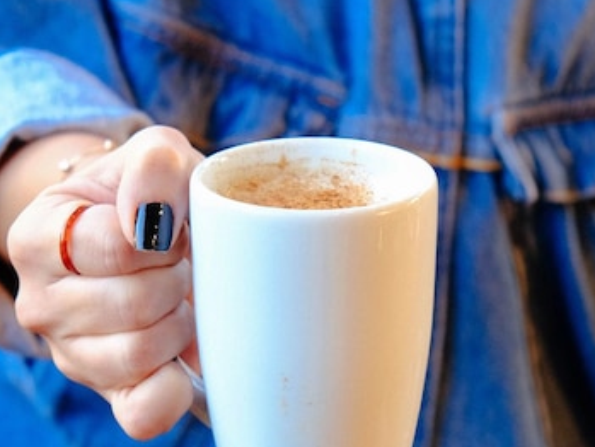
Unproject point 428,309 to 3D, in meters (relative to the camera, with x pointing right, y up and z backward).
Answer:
(0.06, -0.04, -0.46)

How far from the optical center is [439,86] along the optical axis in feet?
2.23

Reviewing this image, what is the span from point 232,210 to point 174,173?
46 mm

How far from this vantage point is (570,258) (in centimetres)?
71

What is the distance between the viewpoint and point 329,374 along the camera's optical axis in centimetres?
42

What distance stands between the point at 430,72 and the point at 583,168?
0.13m

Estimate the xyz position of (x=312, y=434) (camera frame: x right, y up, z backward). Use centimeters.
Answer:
(1, -9, -44)

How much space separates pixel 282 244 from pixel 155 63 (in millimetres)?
318

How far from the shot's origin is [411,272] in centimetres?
42

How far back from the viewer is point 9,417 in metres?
0.76

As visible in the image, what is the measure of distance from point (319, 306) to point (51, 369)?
366 mm

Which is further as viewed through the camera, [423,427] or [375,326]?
[423,427]

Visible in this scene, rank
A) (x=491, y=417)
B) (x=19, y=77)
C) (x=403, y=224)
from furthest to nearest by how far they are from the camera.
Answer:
(x=491, y=417)
(x=19, y=77)
(x=403, y=224)

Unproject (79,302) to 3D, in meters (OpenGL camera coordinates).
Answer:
(-0.10, -0.04, -0.46)

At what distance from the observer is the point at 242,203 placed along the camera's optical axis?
0.40m

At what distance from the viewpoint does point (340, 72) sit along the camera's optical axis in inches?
27.1

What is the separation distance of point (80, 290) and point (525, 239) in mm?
364

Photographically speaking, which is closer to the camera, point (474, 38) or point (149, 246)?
point (149, 246)

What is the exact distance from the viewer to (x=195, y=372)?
50 centimetres

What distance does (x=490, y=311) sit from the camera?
0.69 m

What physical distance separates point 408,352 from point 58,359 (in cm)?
18

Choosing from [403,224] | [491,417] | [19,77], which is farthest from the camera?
[491,417]

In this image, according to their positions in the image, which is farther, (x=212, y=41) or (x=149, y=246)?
(x=212, y=41)
